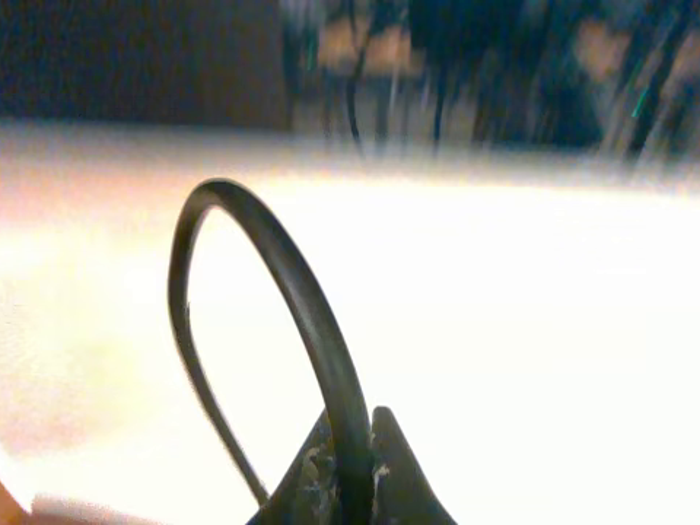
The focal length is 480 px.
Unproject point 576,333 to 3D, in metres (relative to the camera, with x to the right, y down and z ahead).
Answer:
(0.123, 0.039, 0.252)

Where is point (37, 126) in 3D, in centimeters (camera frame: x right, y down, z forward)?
(-19.2, -8.4, 29.6)

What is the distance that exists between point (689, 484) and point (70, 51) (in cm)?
46.6

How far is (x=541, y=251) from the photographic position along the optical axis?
0.236 m

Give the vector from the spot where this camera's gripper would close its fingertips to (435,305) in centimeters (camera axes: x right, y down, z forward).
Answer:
(4.5, -1.0, 16.6)

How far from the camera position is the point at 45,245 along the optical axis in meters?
0.299

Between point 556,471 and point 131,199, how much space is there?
12.86 inches

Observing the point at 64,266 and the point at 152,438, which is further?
the point at 152,438

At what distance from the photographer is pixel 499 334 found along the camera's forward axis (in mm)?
263

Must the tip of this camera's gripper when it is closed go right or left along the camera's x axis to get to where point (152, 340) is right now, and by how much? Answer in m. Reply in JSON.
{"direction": "left", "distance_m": 0.135}

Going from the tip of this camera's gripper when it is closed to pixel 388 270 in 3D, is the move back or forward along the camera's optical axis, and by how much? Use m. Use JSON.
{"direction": "forward", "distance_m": 0.162}

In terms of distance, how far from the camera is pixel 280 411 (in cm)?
33.5

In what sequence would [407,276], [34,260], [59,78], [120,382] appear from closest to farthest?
[407,276]
[59,78]
[34,260]
[120,382]

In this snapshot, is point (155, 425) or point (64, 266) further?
point (155, 425)

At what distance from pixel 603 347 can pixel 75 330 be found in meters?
0.338

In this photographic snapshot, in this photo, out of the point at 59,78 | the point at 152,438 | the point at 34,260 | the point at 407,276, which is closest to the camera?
the point at 407,276

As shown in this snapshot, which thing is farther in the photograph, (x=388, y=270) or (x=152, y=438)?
(x=152, y=438)

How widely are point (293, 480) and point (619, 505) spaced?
1.160ft

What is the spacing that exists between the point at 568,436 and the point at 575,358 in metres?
0.068

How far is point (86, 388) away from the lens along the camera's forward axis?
36.7 centimetres

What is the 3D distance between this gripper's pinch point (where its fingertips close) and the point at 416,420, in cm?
23.5

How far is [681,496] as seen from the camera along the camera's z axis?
306 millimetres

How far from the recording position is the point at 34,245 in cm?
30.1

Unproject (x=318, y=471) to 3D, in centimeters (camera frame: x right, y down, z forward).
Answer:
(-0.4, 3.0, 6.7)

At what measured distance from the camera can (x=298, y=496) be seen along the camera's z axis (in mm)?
61

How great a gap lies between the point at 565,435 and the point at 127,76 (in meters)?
0.344

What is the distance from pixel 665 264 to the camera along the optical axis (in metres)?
0.229
